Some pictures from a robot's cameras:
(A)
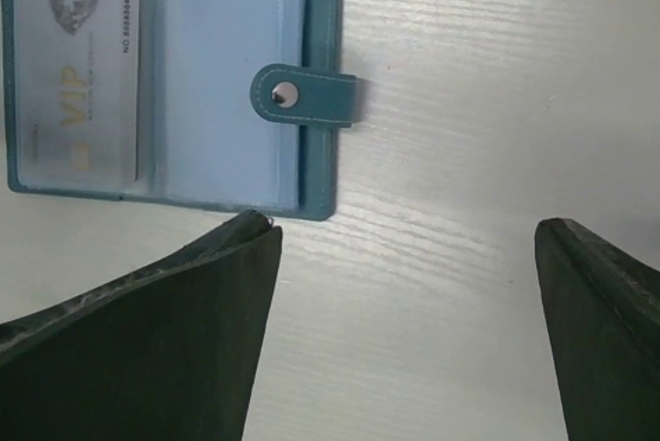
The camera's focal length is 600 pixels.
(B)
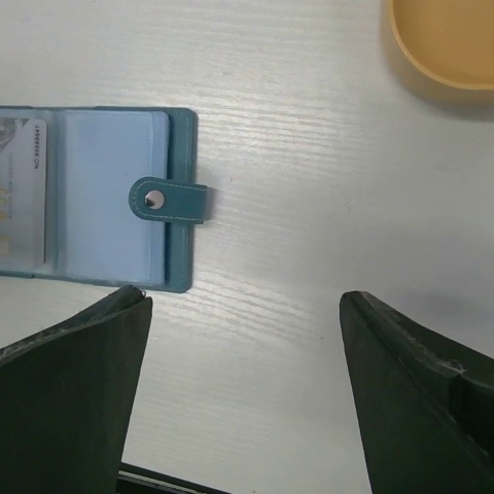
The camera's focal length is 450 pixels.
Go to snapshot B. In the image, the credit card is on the left.
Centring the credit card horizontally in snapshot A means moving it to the right.
